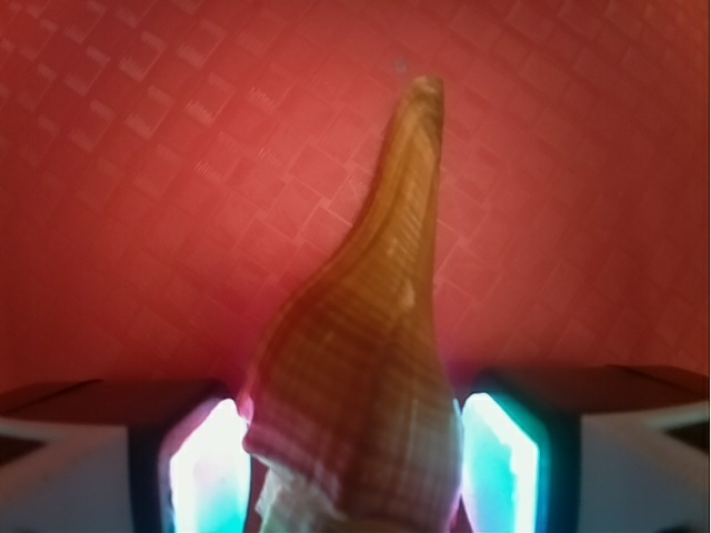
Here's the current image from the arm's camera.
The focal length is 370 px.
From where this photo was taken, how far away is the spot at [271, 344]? 7.0 cm
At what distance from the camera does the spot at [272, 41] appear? 7.1 cm
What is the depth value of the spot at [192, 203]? 7.1 cm
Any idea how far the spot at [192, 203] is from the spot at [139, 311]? 2.4 cm
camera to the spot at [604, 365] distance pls 7.3 cm
